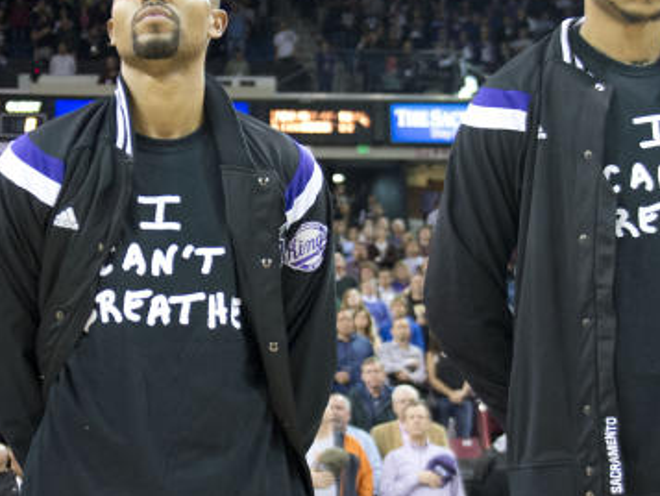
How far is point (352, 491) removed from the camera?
31.7 feet

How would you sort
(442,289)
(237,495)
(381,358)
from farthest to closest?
(381,358) > (442,289) > (237,495)

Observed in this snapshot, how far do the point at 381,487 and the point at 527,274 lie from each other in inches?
295

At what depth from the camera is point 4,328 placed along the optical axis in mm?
2797

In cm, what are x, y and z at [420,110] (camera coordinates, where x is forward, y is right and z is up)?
(2396, 145, 226)

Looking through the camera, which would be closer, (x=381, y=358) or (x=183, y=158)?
(x=183, y=158)

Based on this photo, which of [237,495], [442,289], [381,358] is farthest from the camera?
[381,358]

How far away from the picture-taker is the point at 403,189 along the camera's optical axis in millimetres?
25768

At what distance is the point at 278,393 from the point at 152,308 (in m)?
0.29

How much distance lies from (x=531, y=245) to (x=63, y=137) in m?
0.98

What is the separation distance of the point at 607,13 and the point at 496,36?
995 inches

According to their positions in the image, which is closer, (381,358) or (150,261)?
(150,261)

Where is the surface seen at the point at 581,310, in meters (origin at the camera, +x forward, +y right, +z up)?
(2.89, 0.49, -0.12)

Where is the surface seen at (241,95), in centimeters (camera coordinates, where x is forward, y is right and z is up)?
(2348, -146, 250)

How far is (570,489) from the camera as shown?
9.08 feet

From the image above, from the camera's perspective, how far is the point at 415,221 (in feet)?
77.2

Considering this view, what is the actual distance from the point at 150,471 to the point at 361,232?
58.2ft

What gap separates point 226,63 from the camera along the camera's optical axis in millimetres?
25207

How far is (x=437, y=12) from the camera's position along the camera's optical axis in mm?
29019

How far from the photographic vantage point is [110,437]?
262 cm

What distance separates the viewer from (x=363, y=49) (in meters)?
25.4

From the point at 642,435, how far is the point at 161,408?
92cm
